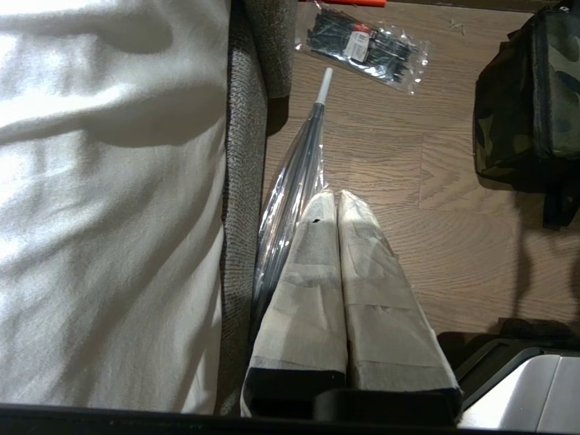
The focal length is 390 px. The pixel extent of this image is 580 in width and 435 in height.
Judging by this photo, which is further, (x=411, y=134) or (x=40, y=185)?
(x=411, y=134)

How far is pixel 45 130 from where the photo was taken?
12.3cm

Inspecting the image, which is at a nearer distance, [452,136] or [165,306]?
[165,306]

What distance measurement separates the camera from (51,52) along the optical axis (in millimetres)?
124

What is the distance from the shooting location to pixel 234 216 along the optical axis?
362mm

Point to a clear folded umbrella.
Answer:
(298,182)

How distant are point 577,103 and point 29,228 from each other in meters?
0.592

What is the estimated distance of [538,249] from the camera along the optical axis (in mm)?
647

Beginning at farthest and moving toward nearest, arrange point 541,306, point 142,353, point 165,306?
point 541,306, point 165,306, point 142,353

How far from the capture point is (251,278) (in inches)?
18.86

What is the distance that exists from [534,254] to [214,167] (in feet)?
1.971

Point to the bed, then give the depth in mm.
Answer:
[61, 199], 128 mm

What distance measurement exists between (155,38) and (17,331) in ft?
0.442

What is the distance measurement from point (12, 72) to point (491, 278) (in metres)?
0.692

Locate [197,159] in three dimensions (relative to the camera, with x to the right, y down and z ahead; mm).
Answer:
(-57, -36, 242)

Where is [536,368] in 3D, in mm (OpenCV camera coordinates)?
(244, 150, 377)

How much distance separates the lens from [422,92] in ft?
2.241

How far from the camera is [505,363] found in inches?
15.28

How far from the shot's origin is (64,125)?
128 millimetres
